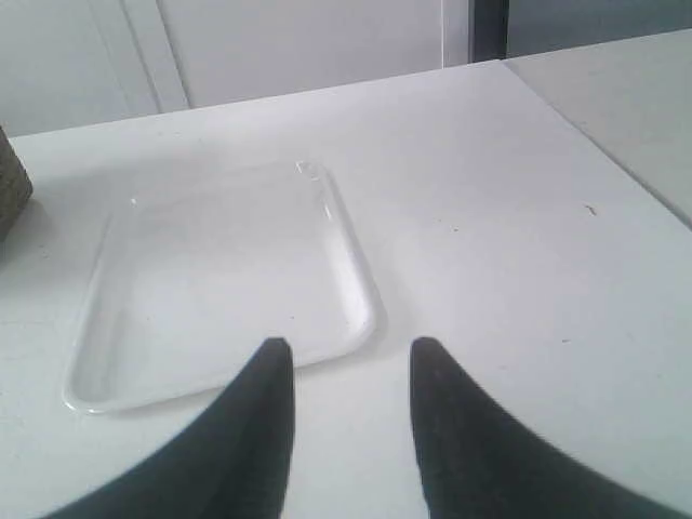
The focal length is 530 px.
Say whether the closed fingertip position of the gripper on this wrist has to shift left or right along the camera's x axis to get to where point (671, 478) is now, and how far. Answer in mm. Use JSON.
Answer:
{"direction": "right", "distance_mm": 148}

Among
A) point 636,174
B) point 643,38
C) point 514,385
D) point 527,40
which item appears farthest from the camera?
point 527,40

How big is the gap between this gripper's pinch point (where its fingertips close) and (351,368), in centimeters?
20.4

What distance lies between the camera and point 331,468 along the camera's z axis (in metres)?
0.269

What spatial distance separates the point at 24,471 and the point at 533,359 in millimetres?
286

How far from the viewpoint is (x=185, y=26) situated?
2.889 feet

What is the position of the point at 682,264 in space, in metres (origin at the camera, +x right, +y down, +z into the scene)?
(0.227, 0.018, 0.360)

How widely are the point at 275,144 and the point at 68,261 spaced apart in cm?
24.1

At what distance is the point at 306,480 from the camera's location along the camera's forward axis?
265 mm

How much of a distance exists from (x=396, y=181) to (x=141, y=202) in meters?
0.245

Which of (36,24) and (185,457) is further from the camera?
(36,24)

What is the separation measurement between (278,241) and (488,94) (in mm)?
342

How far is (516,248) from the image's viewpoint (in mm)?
394

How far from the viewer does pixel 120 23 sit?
0.846 meters

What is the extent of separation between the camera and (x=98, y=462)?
0.285m

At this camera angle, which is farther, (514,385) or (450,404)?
(514,385)

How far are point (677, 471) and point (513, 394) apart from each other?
8.0 centimetres

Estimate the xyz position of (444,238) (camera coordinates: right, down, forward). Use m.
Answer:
(0.078, 0.000, 0.412)

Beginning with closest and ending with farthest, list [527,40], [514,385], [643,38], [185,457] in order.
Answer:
[185,457] → [514,385] → [643,38] → [527,40]

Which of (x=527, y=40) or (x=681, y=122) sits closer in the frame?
(x=681, y=122)

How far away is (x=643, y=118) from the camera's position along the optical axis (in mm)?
537

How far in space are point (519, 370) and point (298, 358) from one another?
0.130 m

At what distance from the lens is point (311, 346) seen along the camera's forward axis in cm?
33.8

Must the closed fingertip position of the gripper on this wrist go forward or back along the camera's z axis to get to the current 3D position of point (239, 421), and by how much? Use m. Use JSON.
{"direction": "back", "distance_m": 0.036}

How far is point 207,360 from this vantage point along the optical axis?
33.8 centimetres

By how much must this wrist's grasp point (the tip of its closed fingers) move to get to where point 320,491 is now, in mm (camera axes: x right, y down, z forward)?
(-13, 89, 139)

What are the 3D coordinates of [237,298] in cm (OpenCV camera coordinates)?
(-7.7, 4.4, 38.3)
